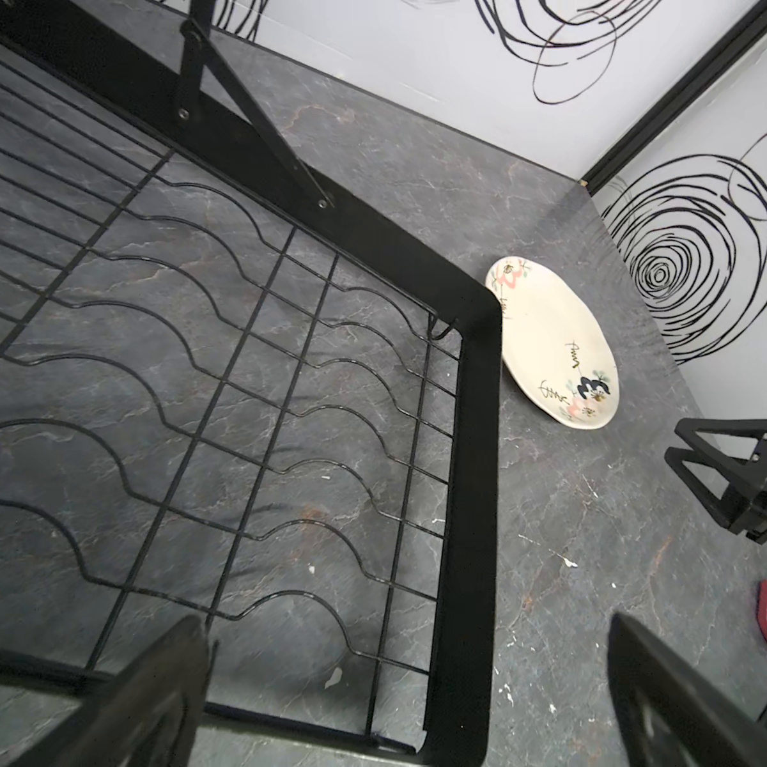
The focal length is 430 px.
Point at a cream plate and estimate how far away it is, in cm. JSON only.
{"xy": [557, 353], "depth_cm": 48.0}
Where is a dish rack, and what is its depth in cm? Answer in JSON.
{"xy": [152, 379], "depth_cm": 24.2}
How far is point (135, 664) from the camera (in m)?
0.076
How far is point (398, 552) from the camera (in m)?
0.277
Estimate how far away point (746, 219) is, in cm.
63.7
